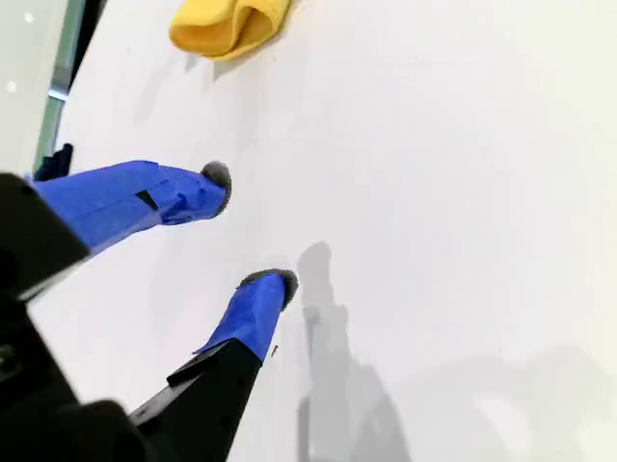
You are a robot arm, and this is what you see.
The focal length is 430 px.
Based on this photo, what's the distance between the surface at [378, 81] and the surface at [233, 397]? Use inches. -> 5 inches.
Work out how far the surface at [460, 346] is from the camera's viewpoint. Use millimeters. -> 139 millimeters.
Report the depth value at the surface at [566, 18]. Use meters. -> 0.13 meters.
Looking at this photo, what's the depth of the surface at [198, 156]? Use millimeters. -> 296 millimeters.
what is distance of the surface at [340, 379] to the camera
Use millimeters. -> 172 millimeters.
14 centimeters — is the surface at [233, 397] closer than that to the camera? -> Yes.
